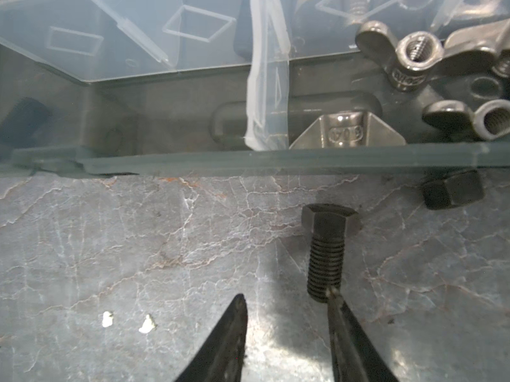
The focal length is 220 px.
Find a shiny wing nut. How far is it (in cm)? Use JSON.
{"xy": [409, 57], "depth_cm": 9.8}
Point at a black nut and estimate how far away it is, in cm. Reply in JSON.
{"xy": [458, 190], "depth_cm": 8.5}
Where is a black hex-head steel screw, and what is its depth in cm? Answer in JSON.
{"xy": [328, 229], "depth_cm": 9.5}
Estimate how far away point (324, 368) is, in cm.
10.7
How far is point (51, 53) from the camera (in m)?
0.118
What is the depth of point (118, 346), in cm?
13.2
